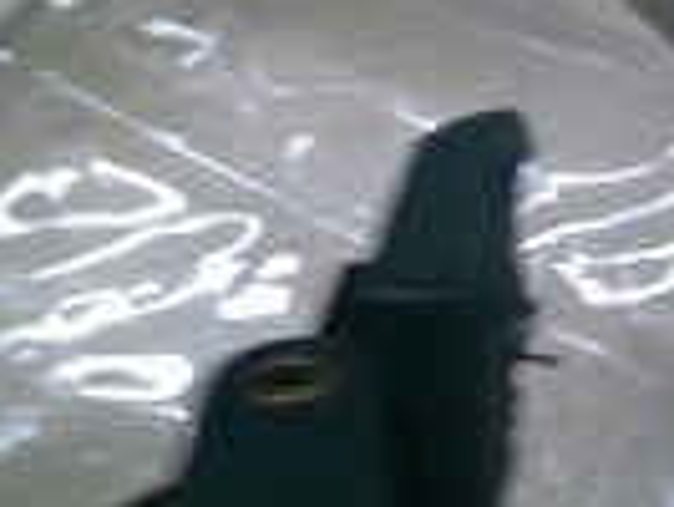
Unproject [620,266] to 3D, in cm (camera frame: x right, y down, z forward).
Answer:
(8.0, 0.4, 30.6)

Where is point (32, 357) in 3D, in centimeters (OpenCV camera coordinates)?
(-7.2, 2.5, 29.3)

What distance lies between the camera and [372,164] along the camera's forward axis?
12.42 inches

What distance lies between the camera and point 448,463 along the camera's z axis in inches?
3.10

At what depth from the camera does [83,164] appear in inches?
12.39

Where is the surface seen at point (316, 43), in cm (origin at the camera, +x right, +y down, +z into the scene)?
(-0.5, -6.3, 33.2)

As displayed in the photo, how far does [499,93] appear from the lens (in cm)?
32.6

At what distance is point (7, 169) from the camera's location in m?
0.314

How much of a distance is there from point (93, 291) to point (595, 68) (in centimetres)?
15.6

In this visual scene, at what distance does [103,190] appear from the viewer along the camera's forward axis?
31.2cm

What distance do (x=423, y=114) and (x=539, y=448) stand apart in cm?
10.2

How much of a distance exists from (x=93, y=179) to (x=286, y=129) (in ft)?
0.171

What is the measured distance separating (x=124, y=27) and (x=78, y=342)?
0.312ft

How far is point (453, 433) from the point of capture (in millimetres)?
78

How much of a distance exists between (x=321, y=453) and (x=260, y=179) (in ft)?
0.824

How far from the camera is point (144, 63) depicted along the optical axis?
0.329m

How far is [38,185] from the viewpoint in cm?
31.2

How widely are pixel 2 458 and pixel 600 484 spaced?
0.144 metres
